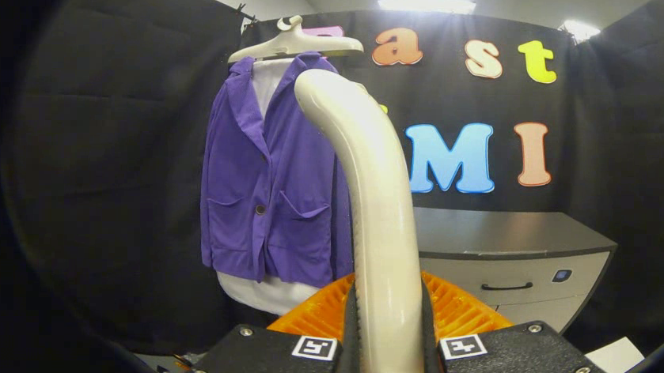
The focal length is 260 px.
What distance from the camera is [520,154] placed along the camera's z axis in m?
0.824

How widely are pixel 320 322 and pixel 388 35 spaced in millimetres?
1246

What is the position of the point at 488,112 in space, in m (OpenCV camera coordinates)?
(0.619, -0.337, 0.859)

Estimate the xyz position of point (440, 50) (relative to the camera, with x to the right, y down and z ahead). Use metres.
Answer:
(0.447, -0.681, 0.911)

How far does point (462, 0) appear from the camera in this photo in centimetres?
186.9

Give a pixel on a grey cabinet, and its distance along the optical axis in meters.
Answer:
(515, 254), 0.387 meters

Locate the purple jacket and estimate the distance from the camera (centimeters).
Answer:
[265, 183], 54.7 centimeters

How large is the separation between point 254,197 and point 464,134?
80.1 cm

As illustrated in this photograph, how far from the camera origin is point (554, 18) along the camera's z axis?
1485 mm

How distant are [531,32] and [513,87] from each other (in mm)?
427

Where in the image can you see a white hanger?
[293,43]

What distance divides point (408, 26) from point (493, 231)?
107.8 cm

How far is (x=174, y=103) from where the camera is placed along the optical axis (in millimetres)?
991

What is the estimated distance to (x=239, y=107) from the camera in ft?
1.856

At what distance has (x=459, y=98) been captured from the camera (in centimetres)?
89.6

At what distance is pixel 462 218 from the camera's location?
1.978 ft

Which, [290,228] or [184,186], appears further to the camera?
[184,186]

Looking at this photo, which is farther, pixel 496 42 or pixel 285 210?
pixel 496 42

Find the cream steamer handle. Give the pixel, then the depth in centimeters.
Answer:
(373,200), 11.9 centimeters

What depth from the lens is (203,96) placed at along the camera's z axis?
1146mm

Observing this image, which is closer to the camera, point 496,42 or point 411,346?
point 411,346
